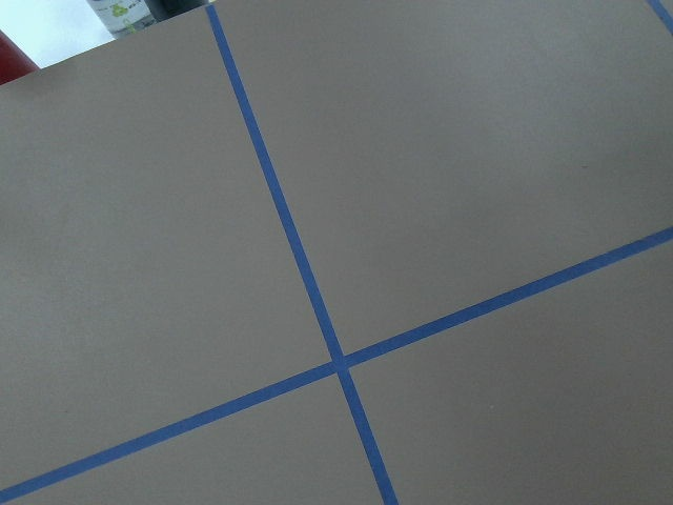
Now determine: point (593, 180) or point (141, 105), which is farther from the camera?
point (141, 105)

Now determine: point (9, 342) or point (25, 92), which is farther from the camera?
point (25, 92)

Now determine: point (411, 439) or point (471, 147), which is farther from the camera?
point (471, 147)

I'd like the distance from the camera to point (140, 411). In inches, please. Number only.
15.7

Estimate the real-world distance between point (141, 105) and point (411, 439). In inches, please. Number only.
15.7

